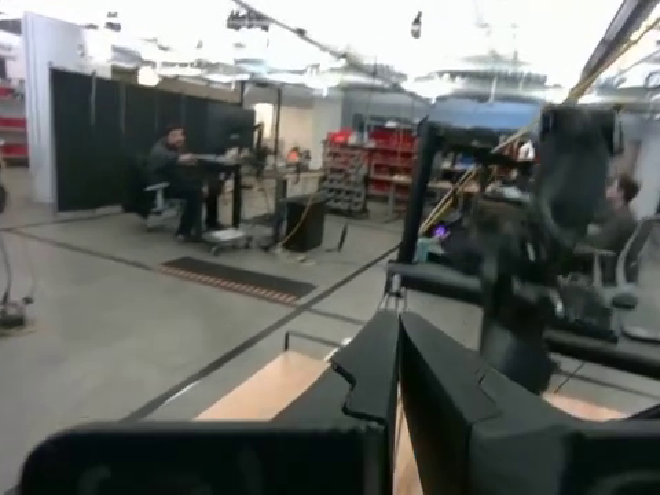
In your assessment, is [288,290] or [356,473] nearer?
[356,473]

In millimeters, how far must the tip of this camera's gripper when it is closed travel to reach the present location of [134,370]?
2717

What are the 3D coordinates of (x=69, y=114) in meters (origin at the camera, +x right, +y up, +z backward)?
(-2.871, 1.465, -5.085)

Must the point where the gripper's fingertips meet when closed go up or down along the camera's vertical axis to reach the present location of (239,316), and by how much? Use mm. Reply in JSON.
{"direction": "down", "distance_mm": 482}

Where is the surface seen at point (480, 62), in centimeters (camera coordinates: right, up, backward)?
(175.2, 214.7, -507.7)

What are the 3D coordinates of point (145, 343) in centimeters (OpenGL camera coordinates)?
(-114.4, -59.5, -282.4)

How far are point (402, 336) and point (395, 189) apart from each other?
5701 mm

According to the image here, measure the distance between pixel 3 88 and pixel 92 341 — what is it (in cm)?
395.1

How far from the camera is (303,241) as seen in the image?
487.2cm

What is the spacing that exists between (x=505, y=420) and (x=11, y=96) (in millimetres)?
6493

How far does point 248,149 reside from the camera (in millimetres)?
5249

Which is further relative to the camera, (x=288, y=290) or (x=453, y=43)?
(x=453, y=43)

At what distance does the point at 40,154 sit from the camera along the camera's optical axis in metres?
5.283

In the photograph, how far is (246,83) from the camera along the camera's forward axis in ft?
18.536

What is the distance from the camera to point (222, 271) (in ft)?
13.716

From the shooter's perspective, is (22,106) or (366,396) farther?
(22,106)

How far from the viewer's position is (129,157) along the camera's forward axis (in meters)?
5.287

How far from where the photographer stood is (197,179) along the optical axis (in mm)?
4874

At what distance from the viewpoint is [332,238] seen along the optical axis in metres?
5.371

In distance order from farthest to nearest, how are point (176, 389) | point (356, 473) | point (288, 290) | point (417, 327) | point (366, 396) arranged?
1. point (288, 290)
2. point (176, 389)
3. point (417, 327)
4. point (366, 396)
5. point (356, 473)

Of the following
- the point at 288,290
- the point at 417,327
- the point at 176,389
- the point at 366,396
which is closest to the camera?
the point at 366,396

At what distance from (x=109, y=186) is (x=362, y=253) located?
3.081 m

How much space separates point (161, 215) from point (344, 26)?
310.3 centimetres

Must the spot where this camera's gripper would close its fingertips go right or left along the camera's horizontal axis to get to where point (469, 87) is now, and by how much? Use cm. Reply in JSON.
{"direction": "right", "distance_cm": 164.6}

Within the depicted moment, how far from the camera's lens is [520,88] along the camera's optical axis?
5054 millimetres

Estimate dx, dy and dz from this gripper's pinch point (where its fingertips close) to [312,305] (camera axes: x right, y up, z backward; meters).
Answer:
(-0.146, -0.441, -3.414)

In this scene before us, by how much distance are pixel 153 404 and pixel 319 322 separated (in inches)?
51.48
